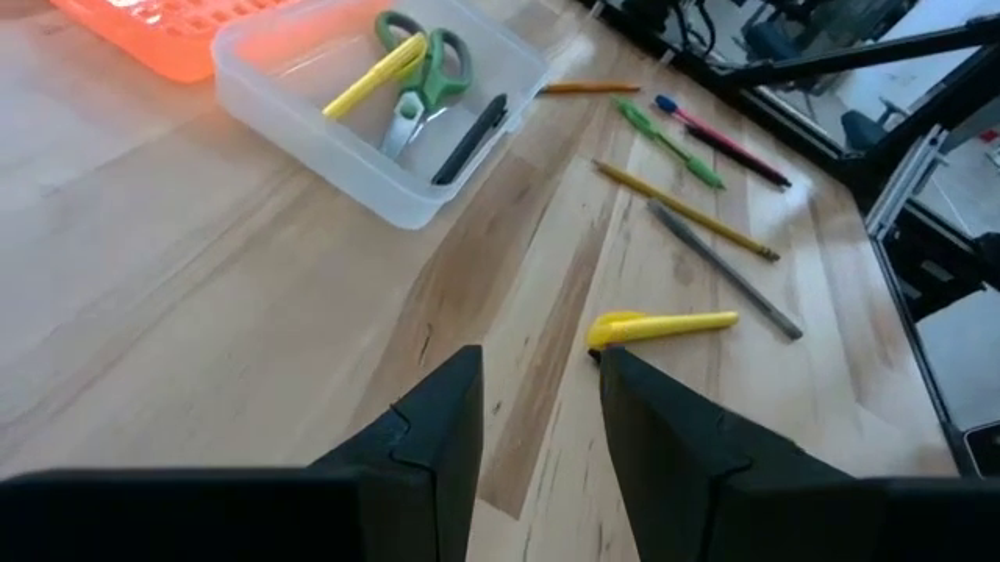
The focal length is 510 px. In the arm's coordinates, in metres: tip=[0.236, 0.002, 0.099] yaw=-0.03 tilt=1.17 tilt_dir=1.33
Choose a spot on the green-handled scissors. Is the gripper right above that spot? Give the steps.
Green-handled scissors: pixel (428, 85)
Where the gripper would land: (399, 528)
Error right in the picture ≈ -0.030 m, ignoring height (the point only appears right of the landing spot because of the viewpoint)
Error up in the picture ≈ 0.268 m
Picture right, in the arm's axes = (cos(yaw), sin(yaw)) = (cos(-0.03), sin(-0.03)) = (1.000, -0.030)
Picture up, in the arm's axes = (-sin(yaw), cos(yaw)) = (0.030, 1.000)
Move = error right × picture right + error up × picture up = -0.030 × (1.000, -0.030) + 0.268 × (0.030, 1.000) = (-0.022, 0.269) m
New position = tip + move = (0.236, 0.002) + (-0.022, 0.269) = (0.214, 0.271) m
Distance to move = √((-0.022)² + 0.269²) = 0.270 m
Lined up (within 0.02 m)? 0.270 ≥ 0.02, so no
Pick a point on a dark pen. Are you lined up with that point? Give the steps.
Dark pen: pixel (485, 119)
Where the gripper would land: (399, 528)
Error right in the picture ≈ 0.012 m
Error up in the picture ≈ 0.263 m
Picture right, in the arm's axes = (cos(yaw), sin(yaw)) = (cos(-0.03), sin(-0.03)) = (1.000, -0.030)
Picture up, in the arm's axes = (-sin(yaw), cos(yaw)) = (0.030, 1.000)
Move = error right × picture right + error up × picture up = 0.012 × (1.000, -0.030) + 0.263 × (0.030, 1.000) = (0.020, 0.263) m
New position = tip + move = (0.236, 0.002) + (0.020, 0.263) = (0.256, 0.265) m
Distance to move = √(0.020² + 0.263²) = 0.264 m
Lined up (within 0.02 m)? 0.264 ≥ 0.02, so no
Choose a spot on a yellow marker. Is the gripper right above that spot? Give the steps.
Yellow marker: pixel (622, 327)
Where the gripper would land: (399, 528)
Error right in the picture ≈ 0.105 m
Error up in the picture ≈ 0.119 m
Picture right, in the arm's axes = (cos(yaw), sin(yaw)) = (cos(-0.03), sin(-0.03)) = (1.000, -0.030)
Picture up, in the arm's axes = (-sin(yaw), cos(yaw)) = (0.030, 1.000)
Move = error right × picture right + error up × picture up = 0.105 × (1.000, -0.030) + 0.119 × (0.030, 1.000) = (0.109, 0.116) m
New position = tip + move = (0.236, 0.002) + (0.109, 0.116) = (0.345, 0.118) m
Distance to move = √(0.109² + 0.116²) = 0.159 m
Lined up (within 0.02 m)? 0.159 ≥ 0.02, so no
